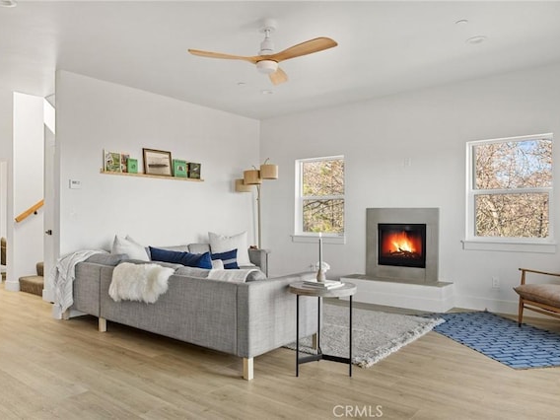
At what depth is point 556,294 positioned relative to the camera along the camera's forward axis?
3885 mm

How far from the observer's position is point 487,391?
9.08ft

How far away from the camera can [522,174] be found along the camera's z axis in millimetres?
4975

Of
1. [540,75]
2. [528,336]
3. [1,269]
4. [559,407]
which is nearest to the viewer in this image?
[559,407]

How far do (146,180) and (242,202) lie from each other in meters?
1.84

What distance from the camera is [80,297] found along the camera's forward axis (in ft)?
14.5

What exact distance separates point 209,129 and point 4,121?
3304 millimetres

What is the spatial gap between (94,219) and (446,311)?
14.1ft

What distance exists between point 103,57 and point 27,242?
143 inches

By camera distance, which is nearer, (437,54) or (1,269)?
(437,54)

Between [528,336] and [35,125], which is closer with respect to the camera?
[528,336]

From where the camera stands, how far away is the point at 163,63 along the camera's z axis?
15.0 ft

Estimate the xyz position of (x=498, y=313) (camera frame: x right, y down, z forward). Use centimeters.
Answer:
(253, 120, 495)

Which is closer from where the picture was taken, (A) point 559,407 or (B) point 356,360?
(A) point 559,407

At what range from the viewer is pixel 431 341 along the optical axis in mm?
3872

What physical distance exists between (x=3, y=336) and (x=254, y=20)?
367 centimetres

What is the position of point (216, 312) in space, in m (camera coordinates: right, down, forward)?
(-0.46, 0.74, 3.09)

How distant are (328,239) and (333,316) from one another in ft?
6.32

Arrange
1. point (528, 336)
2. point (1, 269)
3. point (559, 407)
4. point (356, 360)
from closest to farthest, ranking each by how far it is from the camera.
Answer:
point (559, 407) < point (356, 360) < point (528, 336) < point (1, 269)

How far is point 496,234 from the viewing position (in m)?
5.12

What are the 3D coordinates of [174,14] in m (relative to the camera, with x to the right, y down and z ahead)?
(-0.85, -1.58, 3.43)

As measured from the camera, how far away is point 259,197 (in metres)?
7.19

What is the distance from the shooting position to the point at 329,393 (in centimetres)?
272
